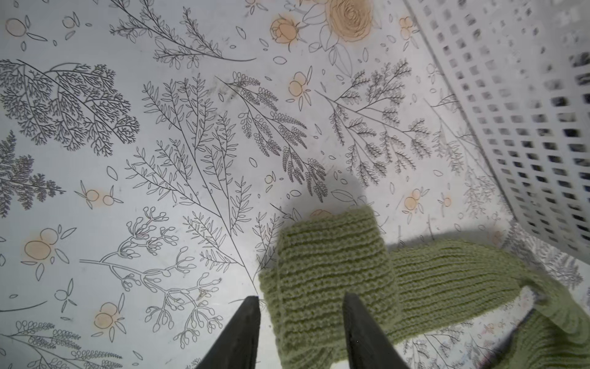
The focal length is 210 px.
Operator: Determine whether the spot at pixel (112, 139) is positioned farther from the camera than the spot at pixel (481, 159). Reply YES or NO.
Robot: NO.
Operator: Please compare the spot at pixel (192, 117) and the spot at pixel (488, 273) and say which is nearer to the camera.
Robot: The spot at pixel (192, 117).
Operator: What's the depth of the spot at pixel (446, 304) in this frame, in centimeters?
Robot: 20.2 cm.
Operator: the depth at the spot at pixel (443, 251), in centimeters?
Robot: 19.8 cm.
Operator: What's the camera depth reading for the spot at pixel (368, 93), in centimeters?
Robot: 17.3 cm.
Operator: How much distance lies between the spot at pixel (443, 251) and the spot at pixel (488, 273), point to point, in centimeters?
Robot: 6.1 cm.
